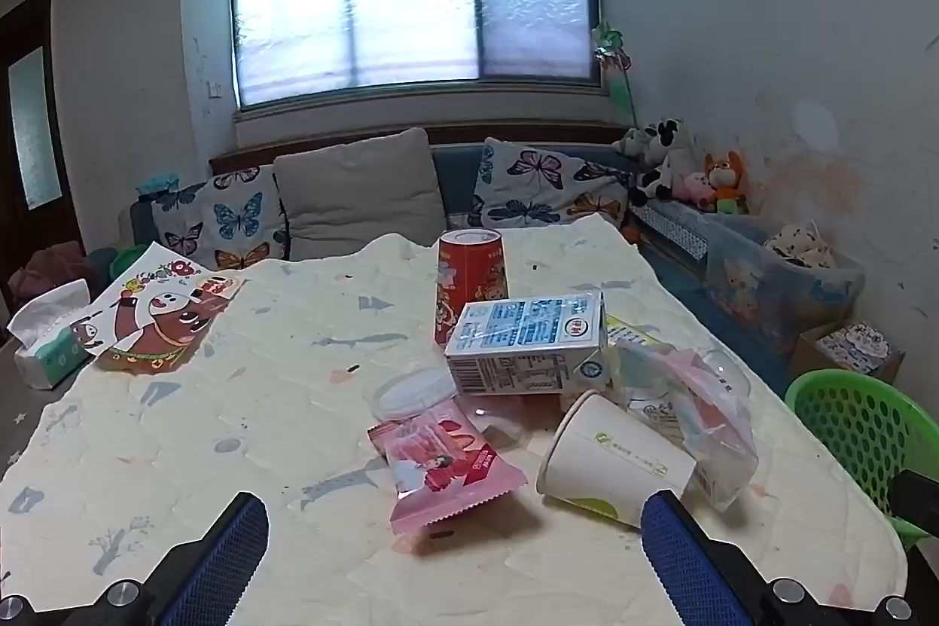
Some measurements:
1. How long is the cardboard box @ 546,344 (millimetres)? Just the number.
108
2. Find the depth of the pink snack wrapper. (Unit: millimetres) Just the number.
259
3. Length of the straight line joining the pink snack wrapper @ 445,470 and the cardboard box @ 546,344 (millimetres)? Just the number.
102
